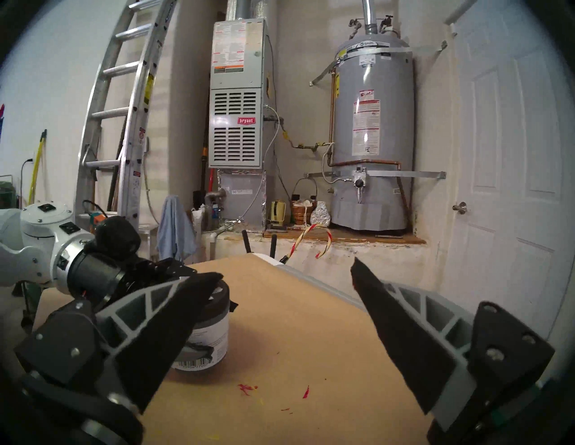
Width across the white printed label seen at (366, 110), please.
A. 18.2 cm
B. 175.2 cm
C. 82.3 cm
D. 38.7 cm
A
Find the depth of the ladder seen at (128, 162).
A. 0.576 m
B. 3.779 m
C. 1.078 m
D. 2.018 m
C
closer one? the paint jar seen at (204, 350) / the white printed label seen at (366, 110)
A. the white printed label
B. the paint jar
B
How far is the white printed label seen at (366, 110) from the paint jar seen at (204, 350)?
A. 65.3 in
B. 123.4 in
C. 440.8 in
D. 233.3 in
A
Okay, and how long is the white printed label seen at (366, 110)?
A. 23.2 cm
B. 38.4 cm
B
